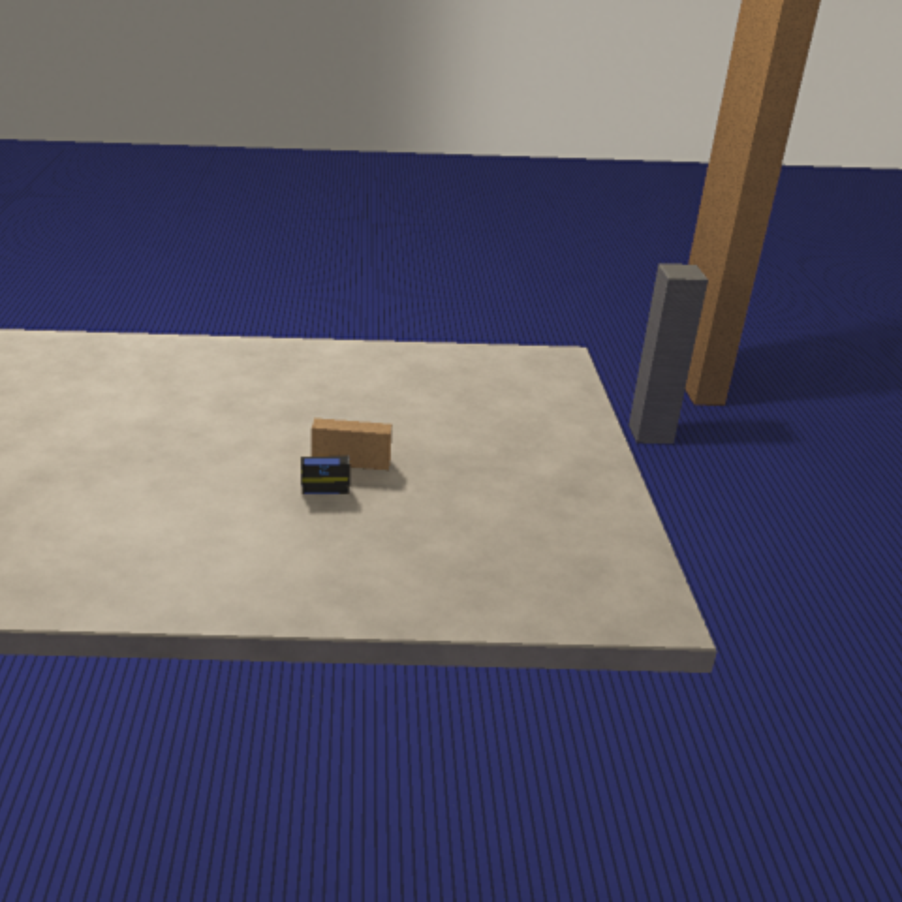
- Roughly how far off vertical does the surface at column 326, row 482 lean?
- Approx. 0 deg
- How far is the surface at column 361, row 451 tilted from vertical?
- Approx. 0 deg
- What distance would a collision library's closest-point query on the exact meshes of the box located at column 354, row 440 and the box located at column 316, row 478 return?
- Approx. 38 millimetres
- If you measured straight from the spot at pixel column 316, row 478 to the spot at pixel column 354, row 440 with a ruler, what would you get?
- Approx. 73 millimetres
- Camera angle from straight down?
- Approx. 60 deg
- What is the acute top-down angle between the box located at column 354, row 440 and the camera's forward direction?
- Approx. 89 deg
